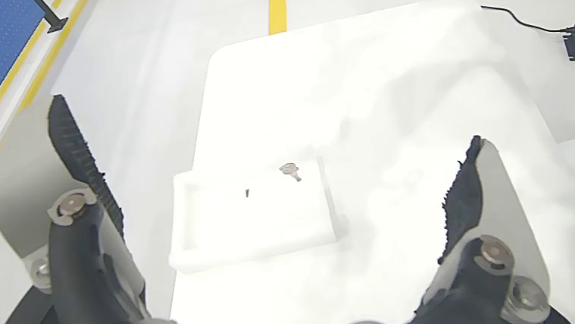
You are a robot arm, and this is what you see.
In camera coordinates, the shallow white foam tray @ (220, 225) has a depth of 23.2 in.
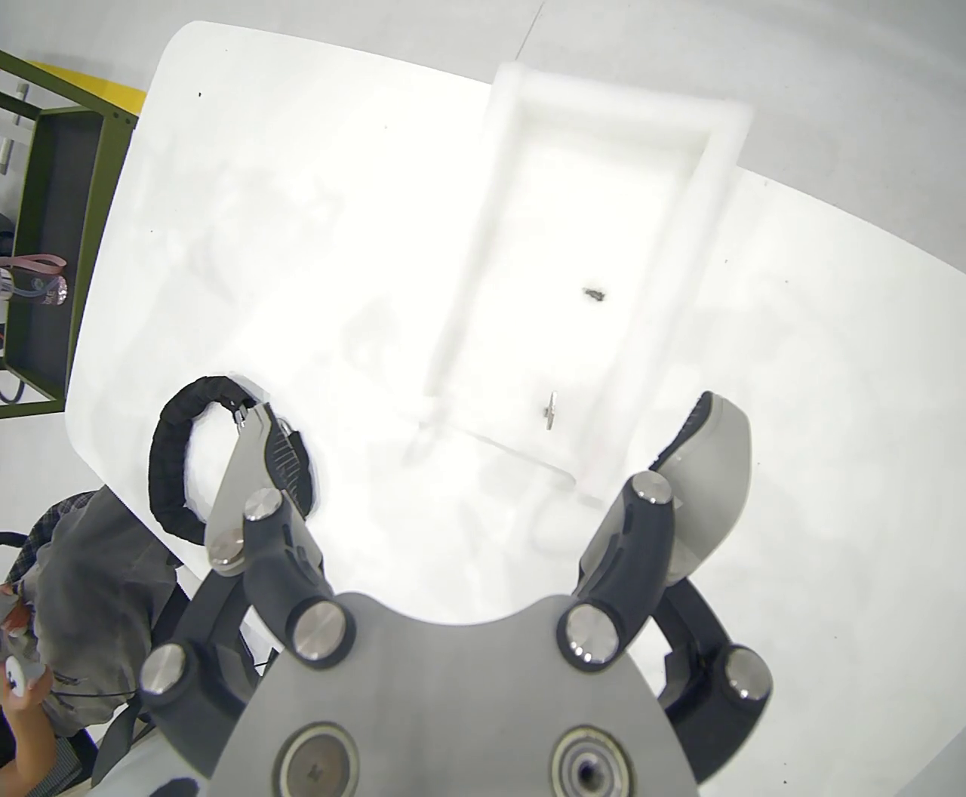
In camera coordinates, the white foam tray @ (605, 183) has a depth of 9.6 in.
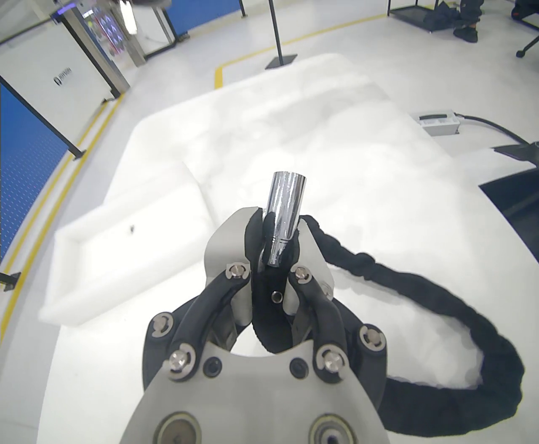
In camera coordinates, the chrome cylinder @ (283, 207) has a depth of 4.2 in.
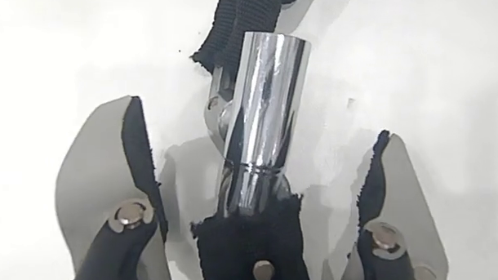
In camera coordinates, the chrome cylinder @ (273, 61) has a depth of 4.1 in.
